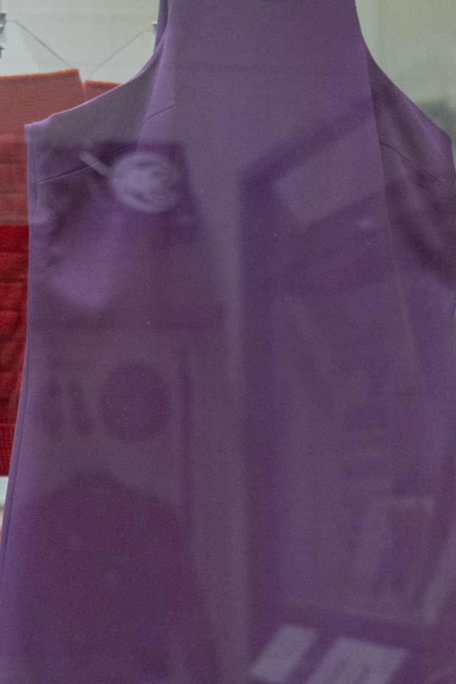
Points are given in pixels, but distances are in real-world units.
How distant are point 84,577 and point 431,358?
0.37 meters

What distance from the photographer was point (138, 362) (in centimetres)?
94

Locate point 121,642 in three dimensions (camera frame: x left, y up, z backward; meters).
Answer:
(0.08, -0.24, -0.90)

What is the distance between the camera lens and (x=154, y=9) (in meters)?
1.06

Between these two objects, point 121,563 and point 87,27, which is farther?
point 87,27

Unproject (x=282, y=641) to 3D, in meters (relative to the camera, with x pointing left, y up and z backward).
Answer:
(-0.05, -0.25, -0.93)

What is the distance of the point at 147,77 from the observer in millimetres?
970

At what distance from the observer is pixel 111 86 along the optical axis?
3.54 feet

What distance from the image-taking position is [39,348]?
0.93 meters

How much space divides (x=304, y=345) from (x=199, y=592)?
0.23m

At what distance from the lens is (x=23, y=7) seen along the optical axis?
3.55 feet

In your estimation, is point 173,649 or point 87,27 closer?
point 173,649

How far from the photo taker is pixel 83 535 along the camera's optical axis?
2.97ft

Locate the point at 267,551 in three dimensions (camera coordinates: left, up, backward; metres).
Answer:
(-0.03, -0.17, -0.94)

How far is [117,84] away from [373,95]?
0.22 metres

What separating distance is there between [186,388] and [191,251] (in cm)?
11

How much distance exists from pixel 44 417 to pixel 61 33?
381 mm

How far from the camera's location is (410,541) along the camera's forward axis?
100 centimetres

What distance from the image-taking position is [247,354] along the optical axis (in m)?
0.96

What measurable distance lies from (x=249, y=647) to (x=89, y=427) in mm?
224
